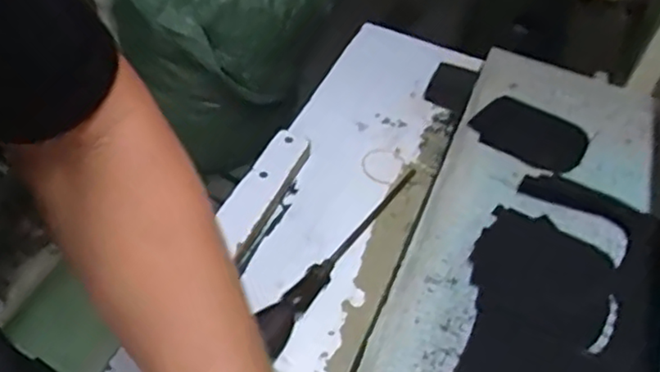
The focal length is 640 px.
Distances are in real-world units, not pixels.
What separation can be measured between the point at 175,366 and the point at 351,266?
25.6 centimetres

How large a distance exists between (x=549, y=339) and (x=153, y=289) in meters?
0.314

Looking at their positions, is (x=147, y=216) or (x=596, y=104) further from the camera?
(x=596, y=104)

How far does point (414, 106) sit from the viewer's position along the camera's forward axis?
29.42 inches

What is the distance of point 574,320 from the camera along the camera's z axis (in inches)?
20.15

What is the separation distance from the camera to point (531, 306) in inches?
20.53

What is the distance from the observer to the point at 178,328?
328mm

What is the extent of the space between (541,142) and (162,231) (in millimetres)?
446

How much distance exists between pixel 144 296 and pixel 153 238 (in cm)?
3.1

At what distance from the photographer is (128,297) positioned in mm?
339

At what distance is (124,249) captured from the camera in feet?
1.107

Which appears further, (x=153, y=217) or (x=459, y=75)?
(x=459, y=75)

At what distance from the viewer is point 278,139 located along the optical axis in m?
0.642

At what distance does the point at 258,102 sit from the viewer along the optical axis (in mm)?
1385

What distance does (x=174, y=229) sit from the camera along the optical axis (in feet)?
1.089

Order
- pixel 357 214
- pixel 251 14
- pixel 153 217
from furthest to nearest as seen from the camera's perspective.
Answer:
1. pixel 251 14
2. pixel 357 214
3. pixel 153 217

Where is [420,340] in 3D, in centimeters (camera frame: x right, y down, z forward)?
(6.8, 11.5, 48.1)

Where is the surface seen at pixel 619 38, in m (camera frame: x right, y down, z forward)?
(0.477, -0.244, 1.060)

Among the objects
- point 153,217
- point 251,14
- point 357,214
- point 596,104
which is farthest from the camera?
point 251,14

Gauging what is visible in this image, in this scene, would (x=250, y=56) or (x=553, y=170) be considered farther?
(x=250, y=56)

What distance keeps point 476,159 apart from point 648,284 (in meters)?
0.203

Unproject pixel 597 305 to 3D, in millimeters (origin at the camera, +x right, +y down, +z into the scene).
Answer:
(217, 97, 523)

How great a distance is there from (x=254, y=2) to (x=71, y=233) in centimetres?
115.4
